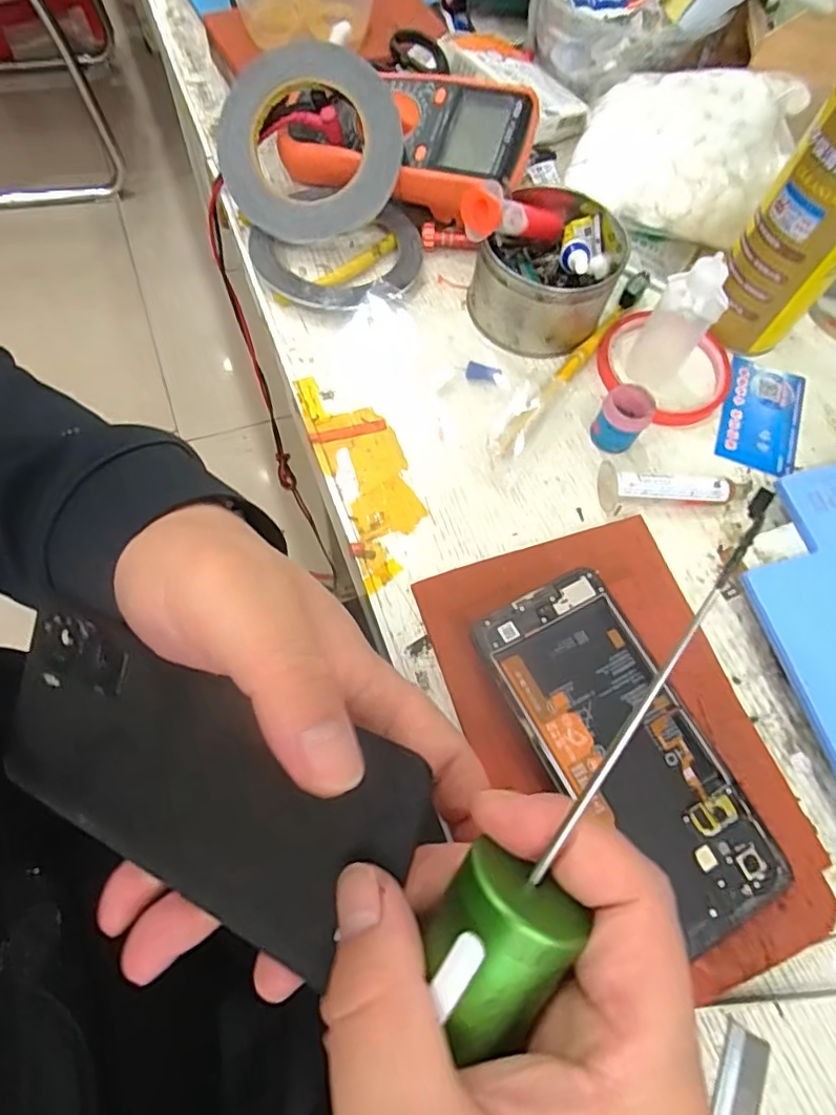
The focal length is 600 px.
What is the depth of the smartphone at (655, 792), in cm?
27.7
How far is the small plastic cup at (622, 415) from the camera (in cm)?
37.2
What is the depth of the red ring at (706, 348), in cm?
41.3
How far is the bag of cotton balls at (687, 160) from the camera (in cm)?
44.4
